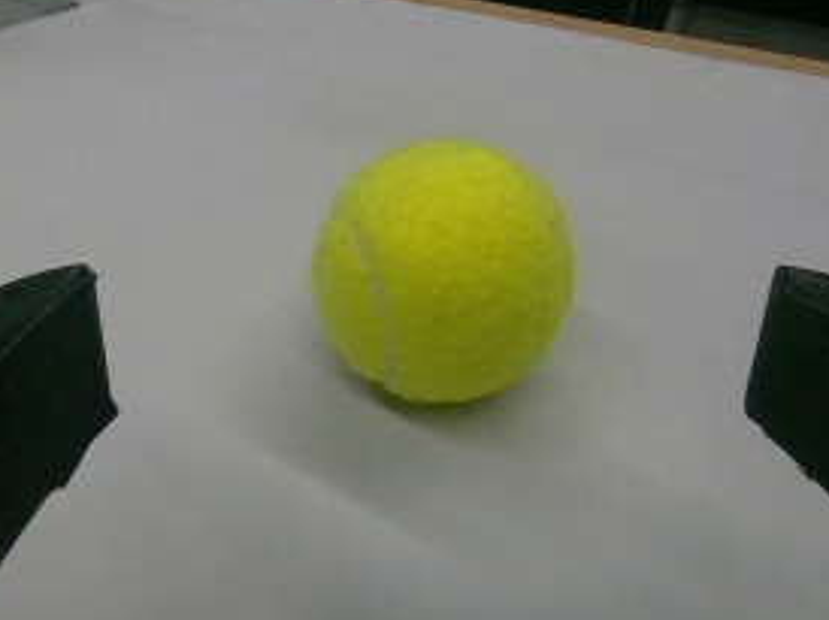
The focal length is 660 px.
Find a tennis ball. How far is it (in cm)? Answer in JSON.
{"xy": [440, 267], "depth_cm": 13.8}
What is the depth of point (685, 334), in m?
0.200
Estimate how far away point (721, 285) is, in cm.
21.9
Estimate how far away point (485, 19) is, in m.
0.443
